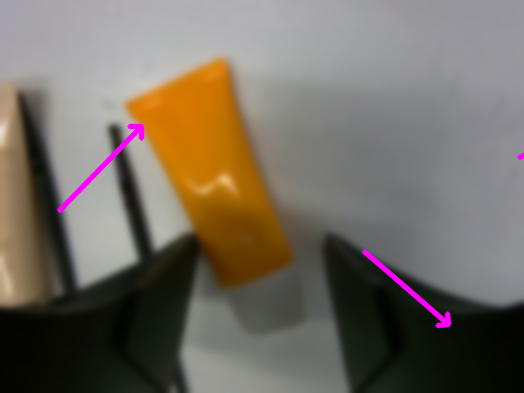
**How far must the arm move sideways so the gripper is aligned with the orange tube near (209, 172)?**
left 2.1 centimetres

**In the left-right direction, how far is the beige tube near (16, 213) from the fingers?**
left 10.6 centimetres

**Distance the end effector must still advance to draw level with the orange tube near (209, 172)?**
1.1 centimetres

